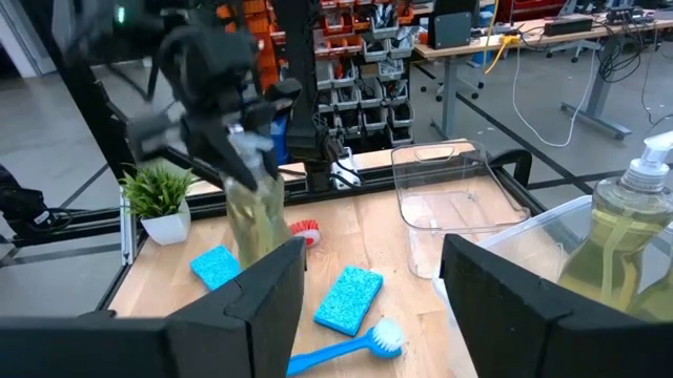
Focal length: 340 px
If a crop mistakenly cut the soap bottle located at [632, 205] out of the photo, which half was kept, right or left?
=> Left
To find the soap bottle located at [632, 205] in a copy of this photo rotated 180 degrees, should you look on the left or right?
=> Left
